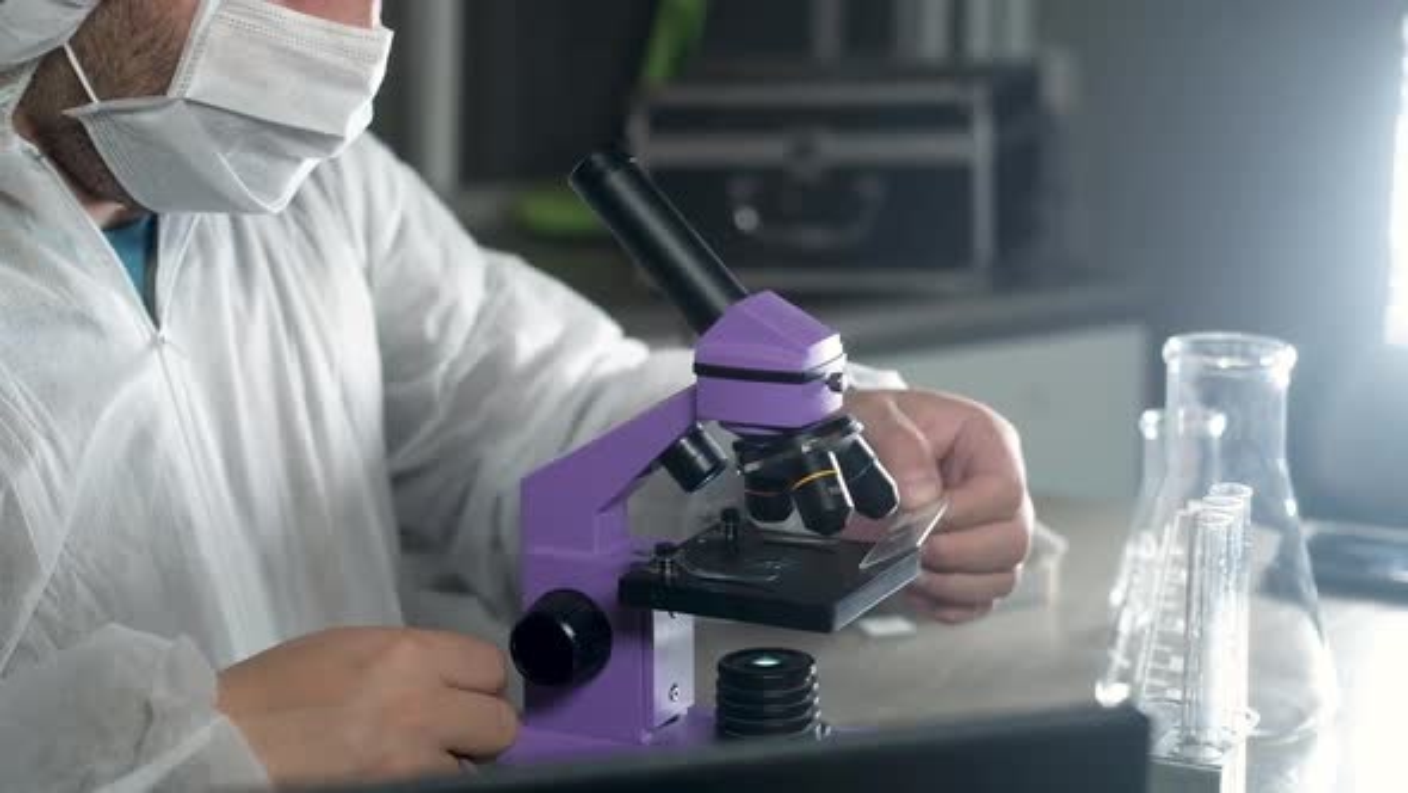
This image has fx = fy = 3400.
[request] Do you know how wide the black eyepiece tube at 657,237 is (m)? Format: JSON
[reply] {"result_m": 0.03}
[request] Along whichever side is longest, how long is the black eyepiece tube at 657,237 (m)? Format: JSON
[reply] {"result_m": 0.09}
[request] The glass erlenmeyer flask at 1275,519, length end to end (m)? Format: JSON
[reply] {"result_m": 0.20}
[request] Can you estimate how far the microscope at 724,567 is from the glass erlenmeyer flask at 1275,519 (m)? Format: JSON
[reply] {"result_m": 0.33}
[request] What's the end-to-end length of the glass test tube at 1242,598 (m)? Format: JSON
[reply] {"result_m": 0.12}
